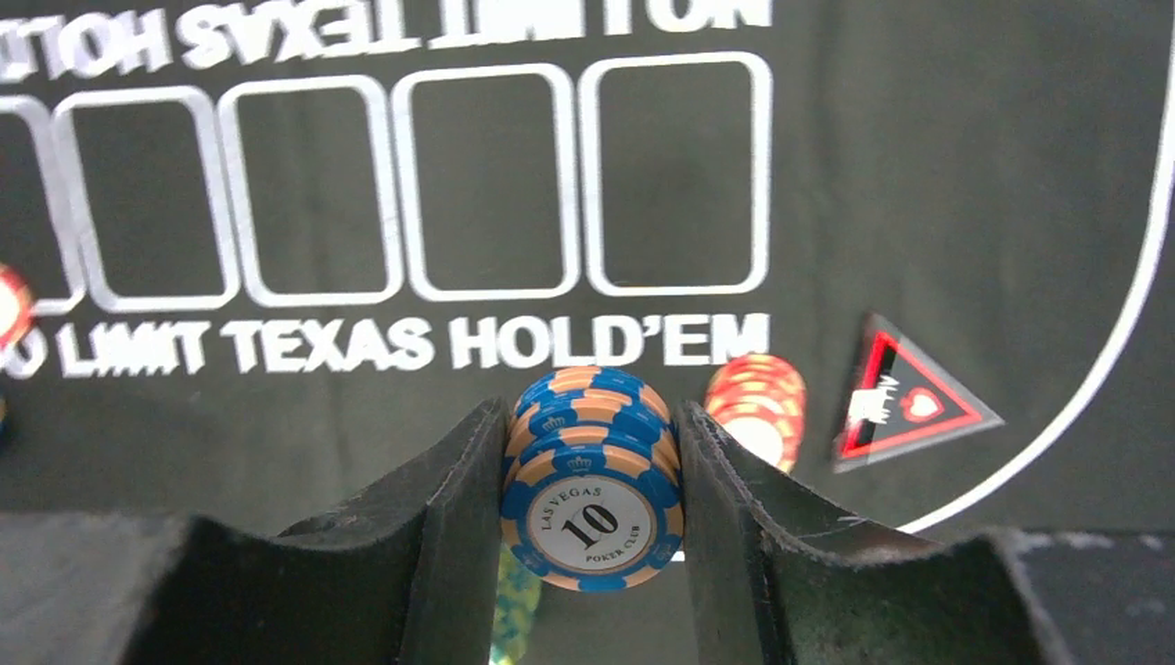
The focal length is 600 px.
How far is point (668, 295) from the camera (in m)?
0.257
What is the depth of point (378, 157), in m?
0.256
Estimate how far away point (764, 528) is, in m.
0.070
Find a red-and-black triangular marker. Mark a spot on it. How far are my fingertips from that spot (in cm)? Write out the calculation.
Where the fingertips would meet: pixel (591, 447), depth ≈ 14.8 cm
Red-and-black triangular marker: pixel (916, 409), depth ≈ 25.2 cm
Ahead = object depth - fingertip depth = 25.2 - 14.8 = 10.4 cm
Right of the fingertips ≈ 13.6 cm
Down from the fingertips ≈ 0.3 cm
Distance = sqrt(ahead^2 + right^2 + down^2) = sqrt(10.4^2 + 13.6^2 + 0.3^2) = 17.1 cm
